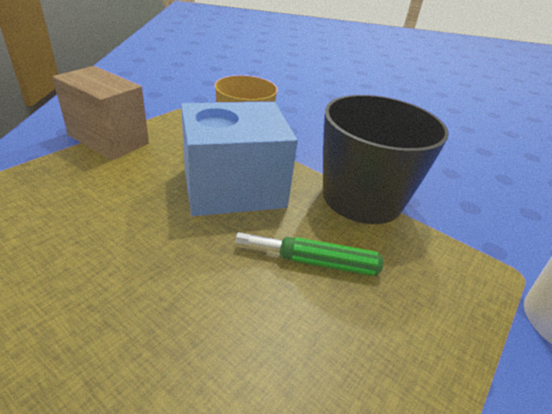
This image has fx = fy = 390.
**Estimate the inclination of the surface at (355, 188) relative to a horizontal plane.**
81°

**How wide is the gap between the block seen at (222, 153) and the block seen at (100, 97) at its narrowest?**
6.0 cm

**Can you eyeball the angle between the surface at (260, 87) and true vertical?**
4°

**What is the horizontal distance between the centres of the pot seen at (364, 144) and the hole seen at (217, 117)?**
13.7 cm

